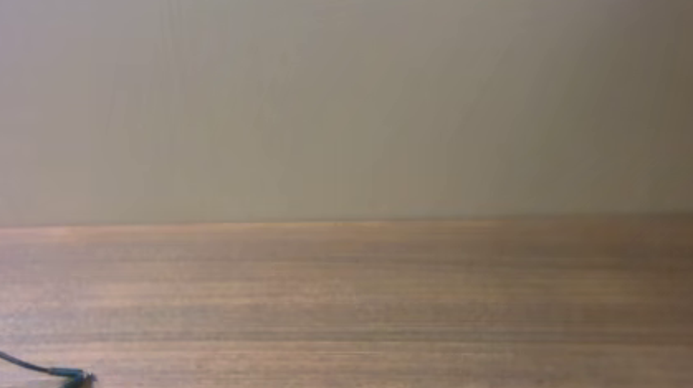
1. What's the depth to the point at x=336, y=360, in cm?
Approx. 39.8 centimetres.
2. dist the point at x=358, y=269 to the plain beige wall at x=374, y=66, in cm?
Approx. 21.5 centimetres.
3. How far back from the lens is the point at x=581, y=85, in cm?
Approx. 56.3 centimetres.
